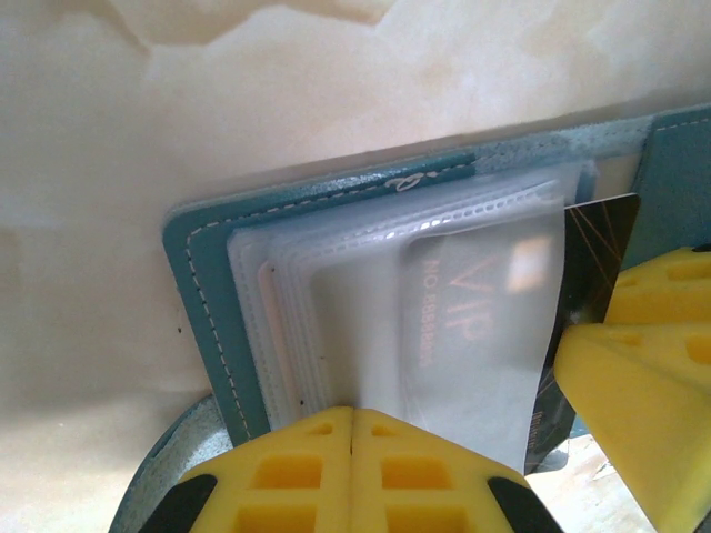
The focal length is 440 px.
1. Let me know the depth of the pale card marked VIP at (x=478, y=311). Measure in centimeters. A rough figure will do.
Maybe 9 centimeters.
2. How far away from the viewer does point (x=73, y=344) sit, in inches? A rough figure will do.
Maybe 3 inches.
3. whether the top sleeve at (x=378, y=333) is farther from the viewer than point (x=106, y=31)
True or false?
true
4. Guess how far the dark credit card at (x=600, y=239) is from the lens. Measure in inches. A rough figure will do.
Approximately 4 inches.
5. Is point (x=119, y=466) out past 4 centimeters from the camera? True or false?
true
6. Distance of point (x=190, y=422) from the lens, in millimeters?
I'd estimate 89 millimeters.
